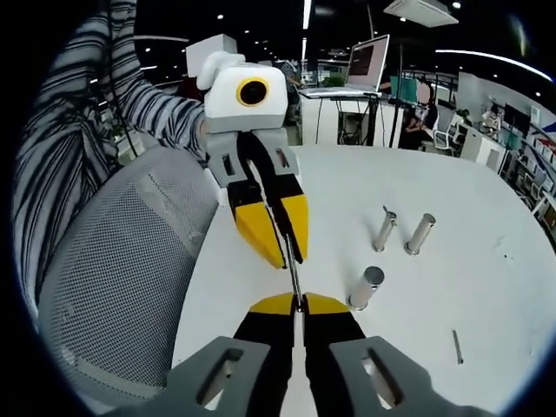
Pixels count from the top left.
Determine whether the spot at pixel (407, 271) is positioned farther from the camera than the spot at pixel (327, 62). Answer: no
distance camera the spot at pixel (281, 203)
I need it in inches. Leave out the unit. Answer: 5.3
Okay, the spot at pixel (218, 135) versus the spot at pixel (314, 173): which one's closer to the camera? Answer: spot at pixel (218, 135)
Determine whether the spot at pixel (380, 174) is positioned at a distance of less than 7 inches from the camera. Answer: no
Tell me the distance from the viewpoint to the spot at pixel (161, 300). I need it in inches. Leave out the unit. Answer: 7.2
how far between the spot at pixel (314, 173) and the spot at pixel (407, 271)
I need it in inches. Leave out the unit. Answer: 11.1
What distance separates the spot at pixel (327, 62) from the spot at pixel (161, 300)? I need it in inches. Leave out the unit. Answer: 199.6
